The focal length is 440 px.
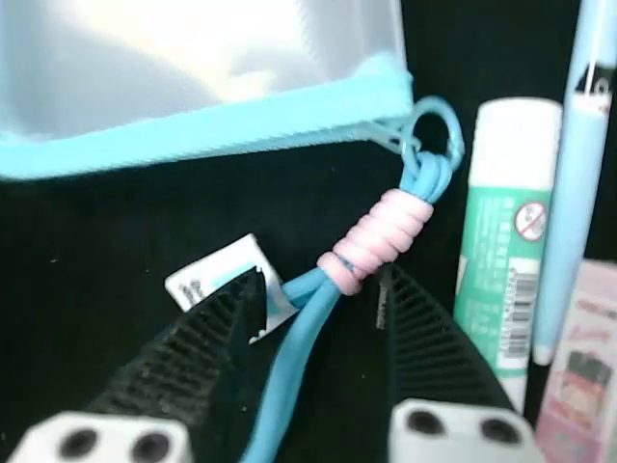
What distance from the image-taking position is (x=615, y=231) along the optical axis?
0.126m

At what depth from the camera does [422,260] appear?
0.136 meters

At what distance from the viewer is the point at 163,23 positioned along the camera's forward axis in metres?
0.144

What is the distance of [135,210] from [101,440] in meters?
0.089

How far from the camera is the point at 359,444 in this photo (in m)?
0.140

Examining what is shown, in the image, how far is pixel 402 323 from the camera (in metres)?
0.106

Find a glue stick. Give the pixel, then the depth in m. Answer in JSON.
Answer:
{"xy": [506, 241], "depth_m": 0.117}

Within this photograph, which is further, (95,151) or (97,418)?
(95,151)

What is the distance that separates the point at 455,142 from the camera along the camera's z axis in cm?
13.0

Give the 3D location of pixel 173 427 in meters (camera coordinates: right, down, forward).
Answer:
(-0.022, 0.033, 0.073)

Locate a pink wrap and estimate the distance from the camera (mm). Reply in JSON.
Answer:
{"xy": [381, 237], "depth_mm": 129}

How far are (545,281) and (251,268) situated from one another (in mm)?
84

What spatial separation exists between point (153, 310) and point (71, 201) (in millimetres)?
47

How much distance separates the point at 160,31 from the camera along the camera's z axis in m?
0.144

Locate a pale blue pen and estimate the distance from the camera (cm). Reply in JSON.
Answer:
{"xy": [578, 145], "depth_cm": 11.8}

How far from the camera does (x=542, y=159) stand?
0.384ft

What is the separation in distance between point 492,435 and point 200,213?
10.3 centimetres

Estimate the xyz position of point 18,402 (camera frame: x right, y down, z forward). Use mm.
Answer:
(-101, 62, 155)

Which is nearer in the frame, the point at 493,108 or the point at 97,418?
the point at 97,418

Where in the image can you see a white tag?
[217, 280]

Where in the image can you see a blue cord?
[318, 299]
